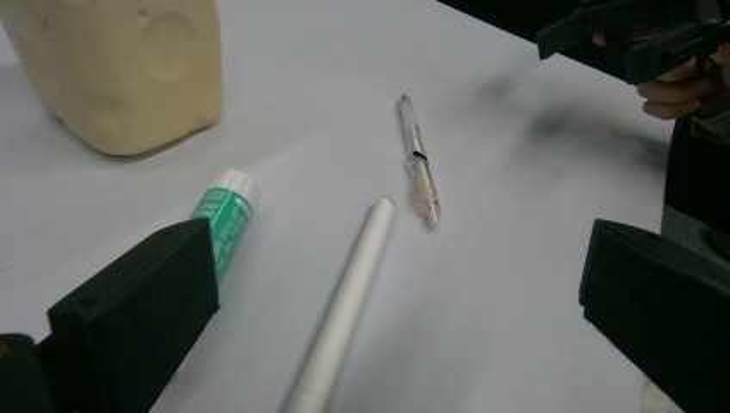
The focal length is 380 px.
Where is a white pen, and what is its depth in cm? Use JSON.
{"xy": [424, 198], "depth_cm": 23.8}
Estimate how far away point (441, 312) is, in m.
0.192
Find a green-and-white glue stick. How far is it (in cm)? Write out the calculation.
Location: (226, 205)
Edge pixels: (193, 212), (242, 233)
Apparent size = sqrt((242 - 193)^2 + (233 - 212)^2) = 53 px
Actual size: about 2.4 cm
Depth = focal length * actual size / apparent size = 380 * 2.4 / 53 = 17.2 cm
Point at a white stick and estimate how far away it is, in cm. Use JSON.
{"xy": [310, 396], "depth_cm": 14.4}
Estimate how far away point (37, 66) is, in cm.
18.8
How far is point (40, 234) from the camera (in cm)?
17.4
